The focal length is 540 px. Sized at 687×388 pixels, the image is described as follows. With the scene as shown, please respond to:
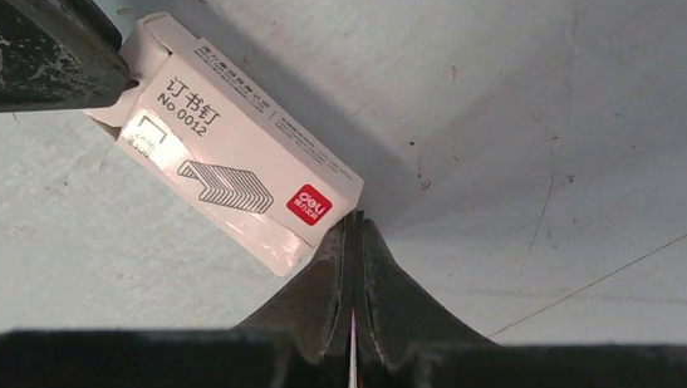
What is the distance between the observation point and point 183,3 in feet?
0.420

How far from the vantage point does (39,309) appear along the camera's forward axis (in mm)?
185

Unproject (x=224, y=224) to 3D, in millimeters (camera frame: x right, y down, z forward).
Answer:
(-29, 7, 134)

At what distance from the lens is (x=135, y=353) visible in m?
0.035

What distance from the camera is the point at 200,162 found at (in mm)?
128

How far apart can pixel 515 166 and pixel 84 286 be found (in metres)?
0.138

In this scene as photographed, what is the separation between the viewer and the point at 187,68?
11.9 cm

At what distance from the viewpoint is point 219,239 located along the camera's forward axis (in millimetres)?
161

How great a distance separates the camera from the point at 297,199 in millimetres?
129

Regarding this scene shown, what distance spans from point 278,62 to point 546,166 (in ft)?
0.239

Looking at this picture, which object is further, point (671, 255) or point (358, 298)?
point (671, 255)

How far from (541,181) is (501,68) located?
0.108ft

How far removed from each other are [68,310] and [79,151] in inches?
2.44

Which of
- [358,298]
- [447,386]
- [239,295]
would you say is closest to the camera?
[447,386]

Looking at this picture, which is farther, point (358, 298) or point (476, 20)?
point (476, 20)

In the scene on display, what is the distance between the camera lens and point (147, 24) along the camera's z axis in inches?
4.73

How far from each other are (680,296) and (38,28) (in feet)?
0.556

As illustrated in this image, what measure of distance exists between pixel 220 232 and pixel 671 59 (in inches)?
4.94

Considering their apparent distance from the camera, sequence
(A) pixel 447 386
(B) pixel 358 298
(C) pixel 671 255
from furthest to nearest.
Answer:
(C) pixel 671 255
(B) pixel 358 298
(A) pixel 447 386

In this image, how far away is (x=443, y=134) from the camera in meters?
0.136

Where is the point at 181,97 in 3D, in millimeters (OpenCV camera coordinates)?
(-36, -22, 122)

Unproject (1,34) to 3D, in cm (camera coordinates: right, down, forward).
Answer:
(-5.8, -2.7, 9.1)
